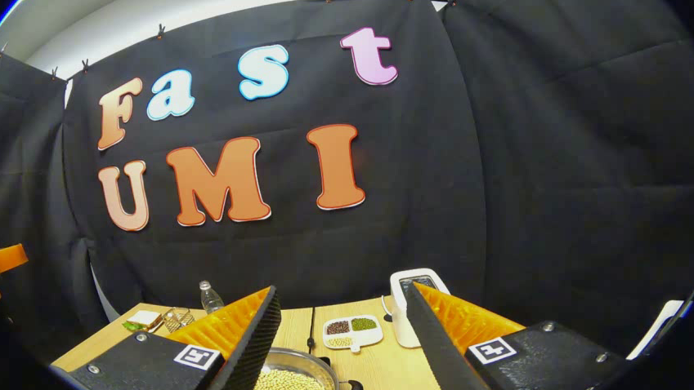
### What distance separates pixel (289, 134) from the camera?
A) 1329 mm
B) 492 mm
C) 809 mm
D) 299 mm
C) 809 mm

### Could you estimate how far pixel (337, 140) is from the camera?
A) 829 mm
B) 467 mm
A) 829 mm

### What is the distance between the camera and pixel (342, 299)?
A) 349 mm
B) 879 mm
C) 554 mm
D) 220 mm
B) 879 mm

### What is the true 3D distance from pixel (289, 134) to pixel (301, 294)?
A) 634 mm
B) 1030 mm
A) 634 mm

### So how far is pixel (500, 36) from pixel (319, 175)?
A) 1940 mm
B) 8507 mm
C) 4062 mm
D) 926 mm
D) 926 mm

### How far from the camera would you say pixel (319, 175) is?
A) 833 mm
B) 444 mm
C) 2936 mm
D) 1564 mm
A) 833 mm

